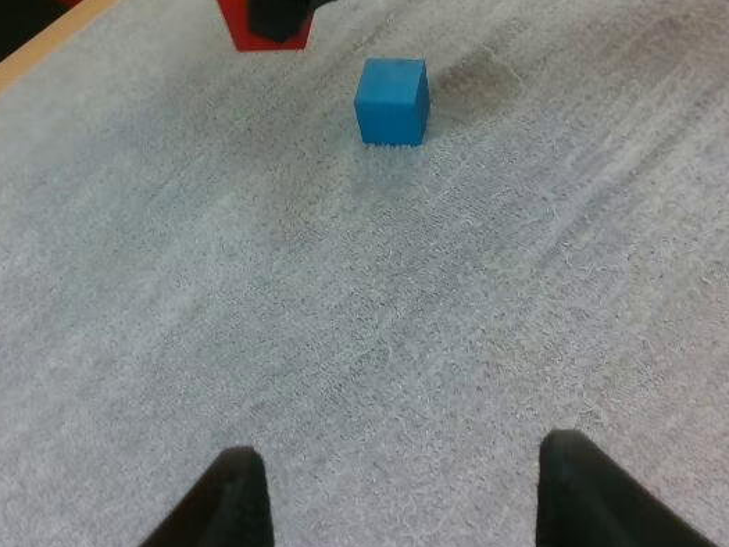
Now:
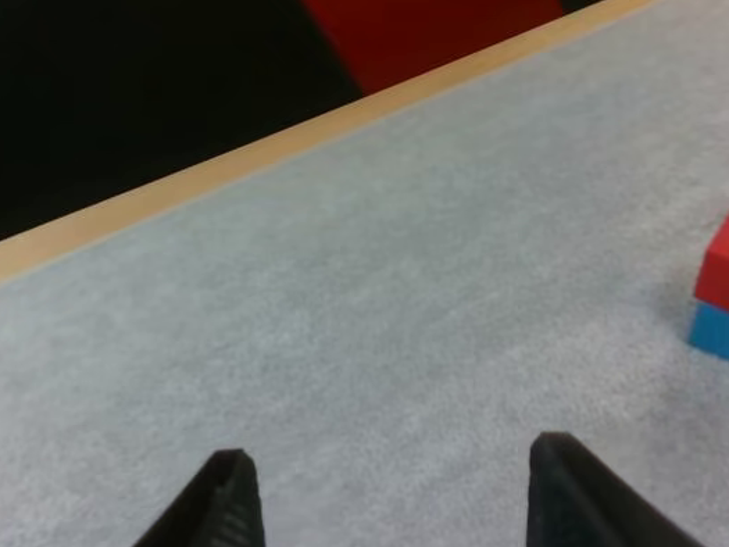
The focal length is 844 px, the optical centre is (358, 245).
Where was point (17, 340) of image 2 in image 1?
out of view
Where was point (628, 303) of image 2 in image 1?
[312, 127]
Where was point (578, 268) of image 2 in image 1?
[267, 112]
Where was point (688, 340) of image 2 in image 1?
[364, 141]
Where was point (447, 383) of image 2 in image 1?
[171, 246]
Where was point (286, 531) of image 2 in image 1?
[52, 414]
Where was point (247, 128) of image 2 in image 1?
out of view
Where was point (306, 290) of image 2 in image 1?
[30, 212]
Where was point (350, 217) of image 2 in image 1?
[58, 135]
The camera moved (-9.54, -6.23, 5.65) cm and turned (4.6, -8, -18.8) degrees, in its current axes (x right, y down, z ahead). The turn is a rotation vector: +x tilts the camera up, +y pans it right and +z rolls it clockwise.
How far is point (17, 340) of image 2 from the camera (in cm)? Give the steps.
Match in image 1: out of view, so can't triangulate
Depth by eye ≈ 53.7 cm
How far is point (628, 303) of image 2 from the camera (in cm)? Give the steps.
Match in image 1: (312, 127)
Lens distortion: small
Corrected for the turn = (312, 127) rotated by (-4.6, 8, 18.8) degrees = (457, 205)
Parallax in x = 457 - 628 = -171 px
Pixels from centre = 457 - 358 = 99 px
Depth = (focal length * move right - pixels from centre * move ahead) / parallax = (844 * (-9.54) - 99 * 5.65) / (-171) = (-8051.76 - 559.35) / (-171) = -8611.11 / (-171) = 50.4 cm
